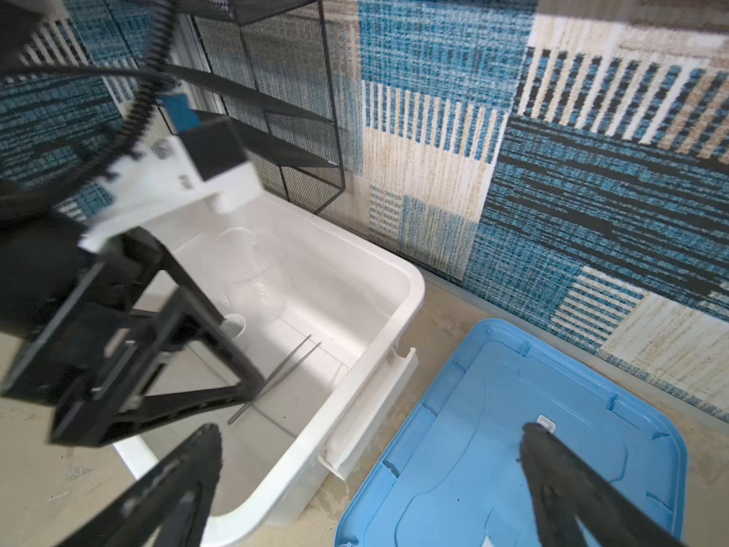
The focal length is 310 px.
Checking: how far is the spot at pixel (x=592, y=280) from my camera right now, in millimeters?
~387 millimeters
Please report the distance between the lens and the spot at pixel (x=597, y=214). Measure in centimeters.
~34 centimeters
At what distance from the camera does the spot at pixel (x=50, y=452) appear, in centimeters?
~36 centimeters
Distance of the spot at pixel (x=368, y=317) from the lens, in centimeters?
~36 centimeters
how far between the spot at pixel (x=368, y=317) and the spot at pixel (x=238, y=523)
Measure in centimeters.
~22 centimeters
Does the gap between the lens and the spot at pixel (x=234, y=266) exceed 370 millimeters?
Yes
